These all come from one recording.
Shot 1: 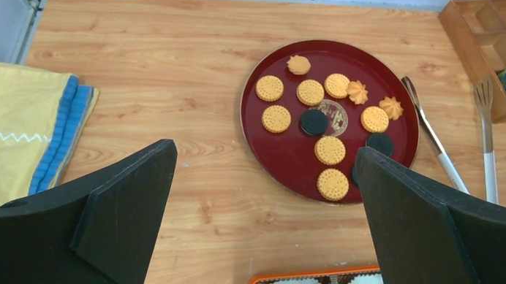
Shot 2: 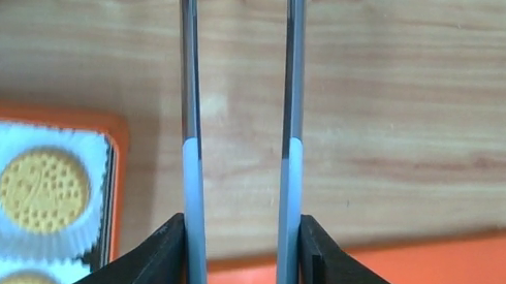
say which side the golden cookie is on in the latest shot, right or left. Left.
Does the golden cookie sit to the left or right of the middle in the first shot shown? Right.
